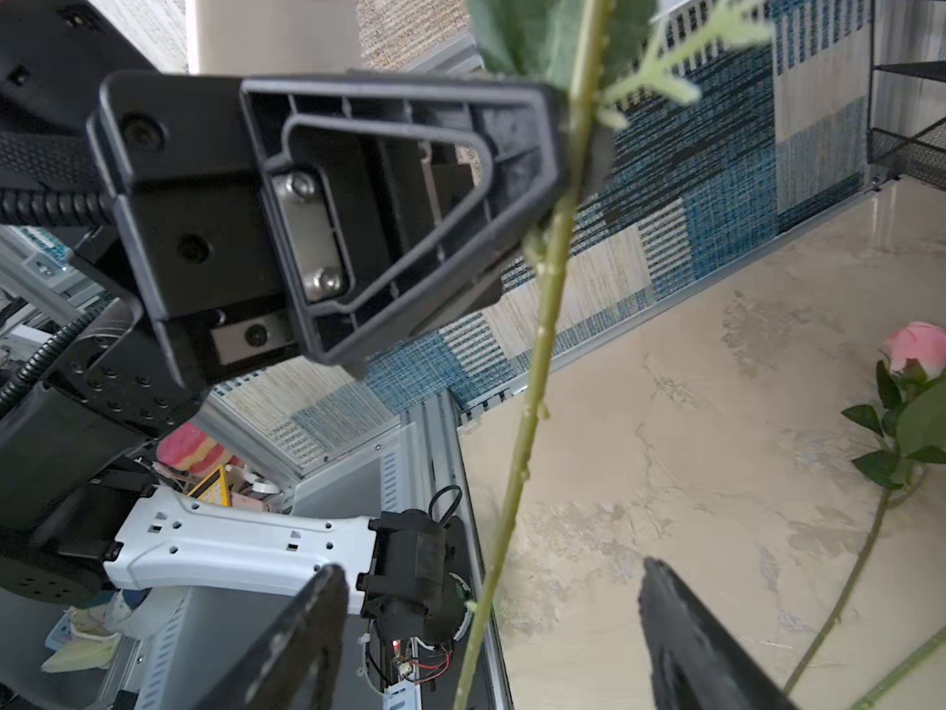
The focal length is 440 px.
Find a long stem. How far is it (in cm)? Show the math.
Position in the image: (883, 502)
Opposite edges: (795, 685), (892, 491)
Span in the image = √((892 − 795)² + (685 − 491)²) = 217 px
Real span ≈ 17.8 cm
Depth = focal length × real span ÷ span in the image = 440 × 17.8 ÷ 217 = 36.1 cm
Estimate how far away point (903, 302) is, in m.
0.498
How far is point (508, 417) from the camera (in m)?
0.643
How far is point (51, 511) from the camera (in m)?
0.286
